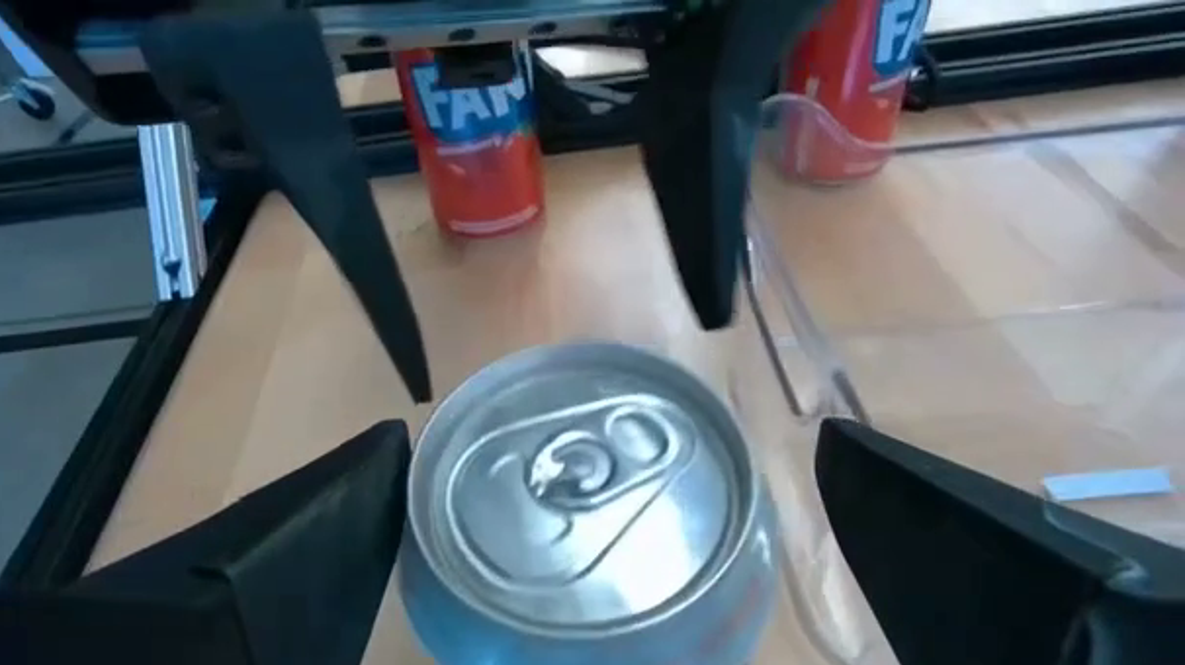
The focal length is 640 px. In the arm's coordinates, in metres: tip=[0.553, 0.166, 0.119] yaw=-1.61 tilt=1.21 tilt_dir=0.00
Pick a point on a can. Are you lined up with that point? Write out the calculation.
Can: pixel (579, 497)
Spot straight below the gripper: (623, 464)
Offset right in the image ≈ -0.008 m
Offset up in the image ≈ -0.011 m
Image right, in the arm's axes = (cos(yaw), sin(yaw)) = (cos(-1.61), sin(-1.61)) = (-0.039, -0.999)
Image up, in the arm's axes = (-sin(yaw), cos(yaw)) = (0.999, -0.039)
Move = offset right × image right + offset up × image up = -0.008 × (-0.039, -0.999) + (-0.011) × (0.999, -0.039) = (-0.011, 0.008) m
New position = tip + move = (0.553, 0.166) + (-0.011, 0.008) = (0.542, 0.174) m
Distance to move = √((-0.011)² + 0.008²) = 0.014 m
Lined up (within 0.02 m)? 0.014 < 0.02, so yes
